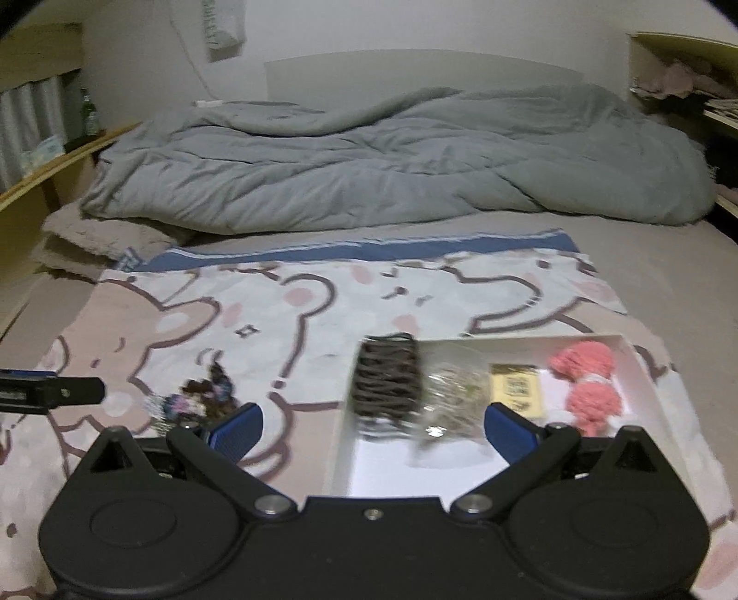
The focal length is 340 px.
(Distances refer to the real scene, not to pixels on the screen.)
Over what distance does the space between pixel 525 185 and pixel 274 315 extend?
0.601 meters

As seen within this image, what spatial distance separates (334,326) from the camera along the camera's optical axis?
0.454m

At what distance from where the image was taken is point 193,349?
17.17 inches

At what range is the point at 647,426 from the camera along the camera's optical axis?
264mm

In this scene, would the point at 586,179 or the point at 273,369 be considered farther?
the point at 586,179

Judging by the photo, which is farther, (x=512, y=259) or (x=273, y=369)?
(x=512, y=259)

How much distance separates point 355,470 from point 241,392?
16.9cm

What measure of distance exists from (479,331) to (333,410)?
206 mm

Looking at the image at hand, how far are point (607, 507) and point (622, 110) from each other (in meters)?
1.304

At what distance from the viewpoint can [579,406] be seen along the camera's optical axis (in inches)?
10.96

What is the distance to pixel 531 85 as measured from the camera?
80.8 cm

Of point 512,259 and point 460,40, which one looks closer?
point 512,259

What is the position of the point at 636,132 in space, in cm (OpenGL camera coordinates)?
(80.0, 58.1, -70.9)

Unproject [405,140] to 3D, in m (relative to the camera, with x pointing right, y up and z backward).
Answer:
(0.073, 0.475, -0.812)

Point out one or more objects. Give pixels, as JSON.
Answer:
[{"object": "dark hair ties", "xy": [388, 381]}, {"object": "white tray", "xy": [646, 369]}]

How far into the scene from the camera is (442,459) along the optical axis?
29.8cm

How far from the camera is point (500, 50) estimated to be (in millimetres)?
869

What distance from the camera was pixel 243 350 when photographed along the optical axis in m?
0.430
